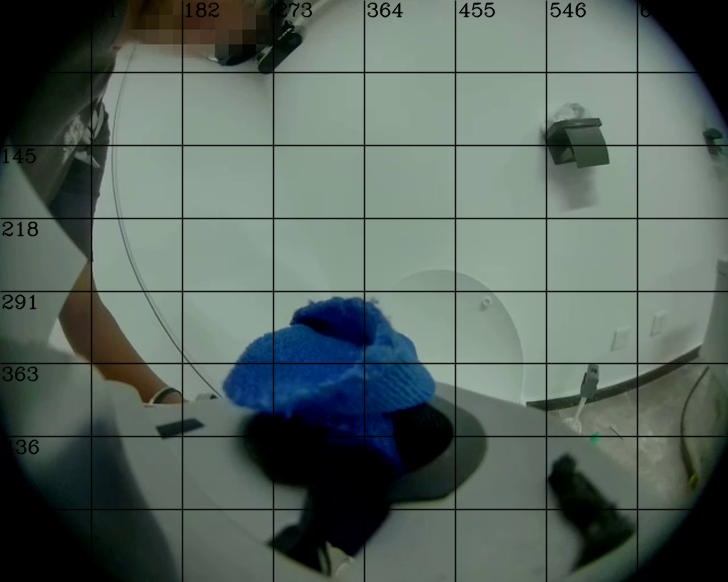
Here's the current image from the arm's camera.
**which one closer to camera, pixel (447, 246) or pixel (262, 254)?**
pixel (447, 246)

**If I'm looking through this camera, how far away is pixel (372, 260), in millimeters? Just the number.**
700

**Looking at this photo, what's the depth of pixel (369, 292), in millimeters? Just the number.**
762

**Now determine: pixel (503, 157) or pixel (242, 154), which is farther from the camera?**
pixel (242, 154)

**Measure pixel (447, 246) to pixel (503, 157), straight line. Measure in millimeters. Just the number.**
327

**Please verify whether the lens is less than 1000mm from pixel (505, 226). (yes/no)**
Yes.

